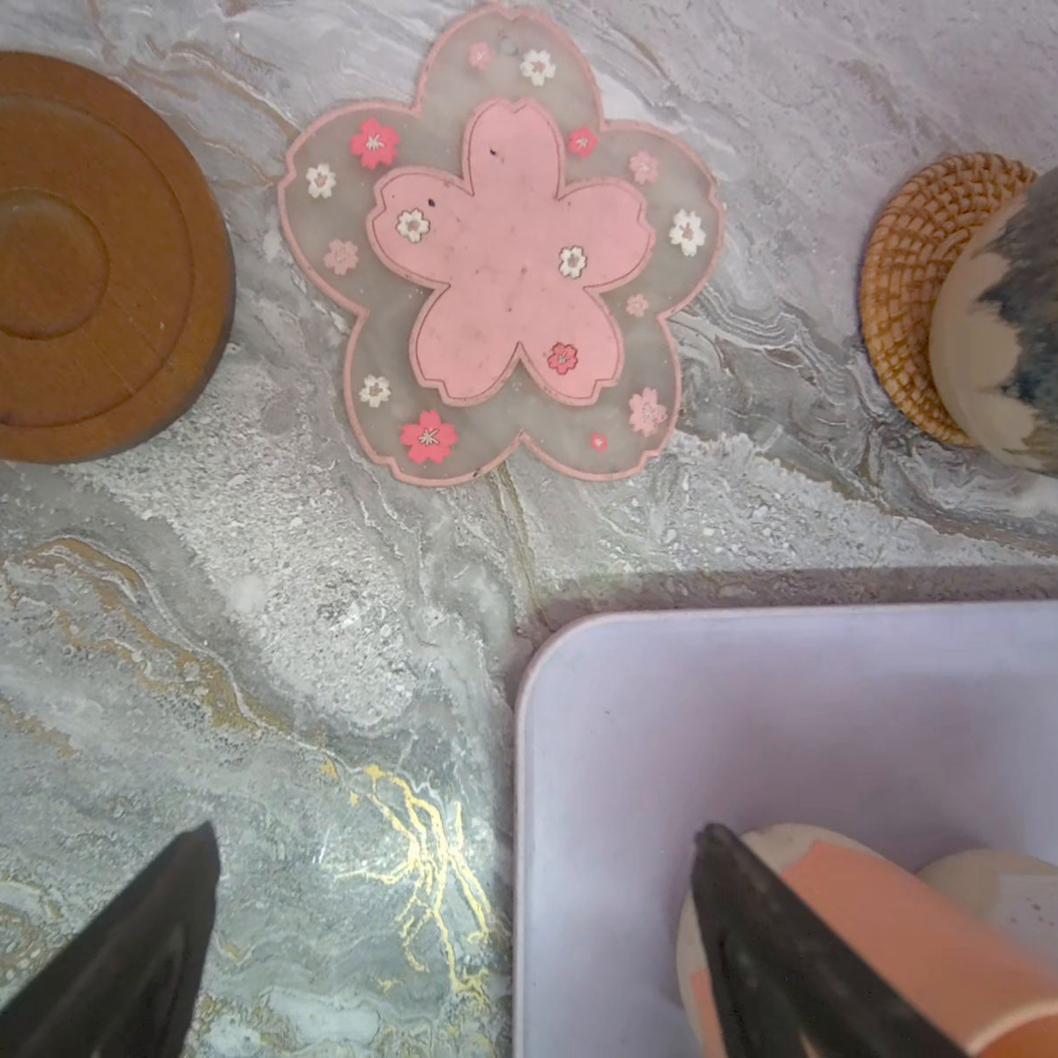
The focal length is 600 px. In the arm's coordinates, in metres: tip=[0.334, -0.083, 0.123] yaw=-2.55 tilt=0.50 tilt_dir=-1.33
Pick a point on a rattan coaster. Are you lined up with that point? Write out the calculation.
Rattan coaster: pixel (907, 294)
Where the gripper would land: (395, 677)
Error right in the picture ≈ 0.196 m
Error up in the picture ≈ 0.132 m
Picture right, in the arm's axes = (cos(yaw), sin(yaw)) = (cos(-2.55), sin(-2.55)) = (-0.830, -0.558)
Picture up, in the arm's axes = (-sin(yaw), cos(yaw)) = (0.558, -0.830)
Move = error right × picture right + error up × picture up = 0.196 × (-0.830, -0.558) + 0.132 × (0.558, -0.830) = (-0.089, -0.219) m
New position = tip + move = (0.334, -0.083) + (-0.089, -0.219) = (0.245, -0.302) m
Length of the move = √((-0.089)² + (-0.219)²) = 0.236 m
Lined up (within 0.02 m)? 0.236 ≥ 0.02, so no
